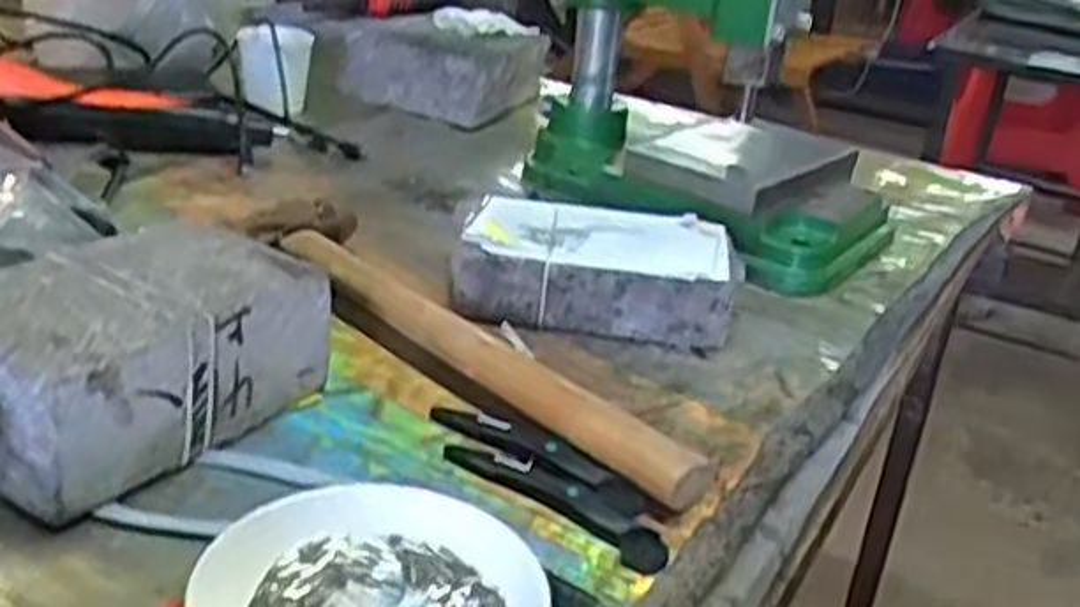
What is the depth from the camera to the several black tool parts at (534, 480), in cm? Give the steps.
Edges: (430, 409), (669, 553)
Actual size across the view ≈ 11.8 cm
Size in the image = √((669 − 430)² + (553 − 409)²) = 279 px
Focal length ≈ 1130 px
Distance = focal length × actual size / size in the image = 1130 × 11.8 / 279 = 47.8 cm
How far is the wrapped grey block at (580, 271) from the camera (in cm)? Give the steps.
Edges: (453, 250), (737, 288)
Actual size across the view ≈ 16.0 cm
Size in the image = √((737 − 453)² + (288 − 250)²) = 287 px
Distance = focal length × actual size / size in the image = 1130 × 16.0 / 287 = 63.0 cm
